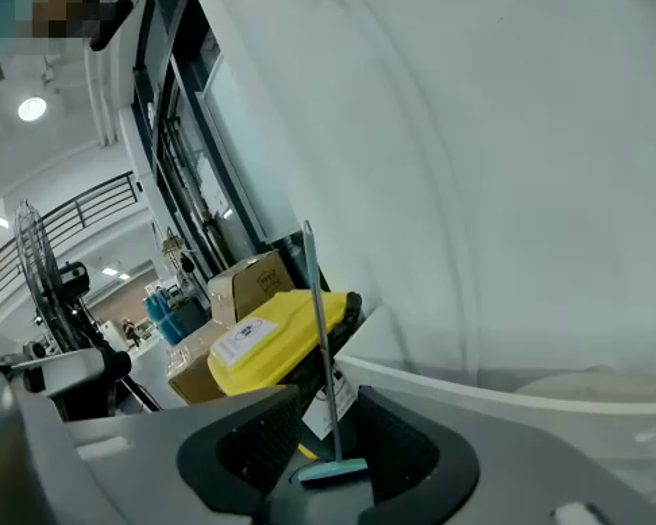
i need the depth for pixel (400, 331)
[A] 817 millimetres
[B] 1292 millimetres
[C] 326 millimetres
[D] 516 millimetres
D

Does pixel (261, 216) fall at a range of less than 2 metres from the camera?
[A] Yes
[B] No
A

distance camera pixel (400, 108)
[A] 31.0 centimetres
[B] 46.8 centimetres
A

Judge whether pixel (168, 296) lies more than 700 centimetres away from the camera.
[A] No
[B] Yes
A

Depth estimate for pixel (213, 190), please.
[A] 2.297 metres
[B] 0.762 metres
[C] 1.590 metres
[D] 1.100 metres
C

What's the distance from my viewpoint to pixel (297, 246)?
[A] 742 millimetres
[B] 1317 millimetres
B

